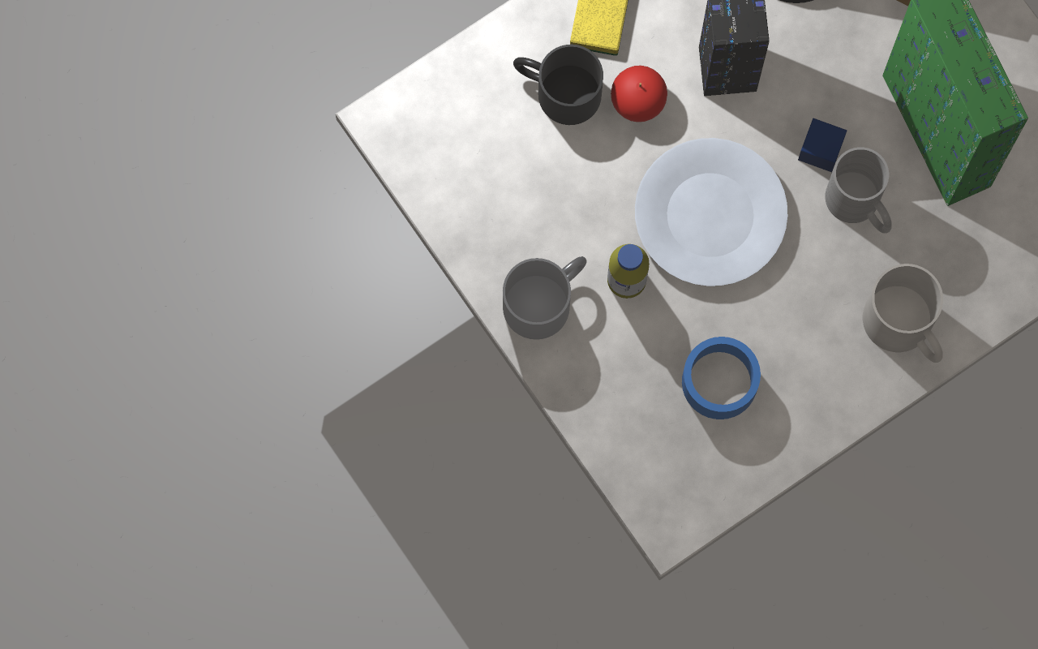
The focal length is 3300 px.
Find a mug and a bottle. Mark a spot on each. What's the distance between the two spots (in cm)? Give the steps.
Mug: at (859, 188), depth ≈ 411.8 cm
Bottle: at (628, 271), depth ≈ 399.3 cm
Difference across the image ≈ 31.1 cm
Depth difference = 411.8 - 399.3 = 12.5 cm
Total distance = √(difference across the image² + depth difference²) = √(31.1² + 12.5²) = 33.5 cm
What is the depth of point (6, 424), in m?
4.67
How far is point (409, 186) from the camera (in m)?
4.12
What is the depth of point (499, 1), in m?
4.81
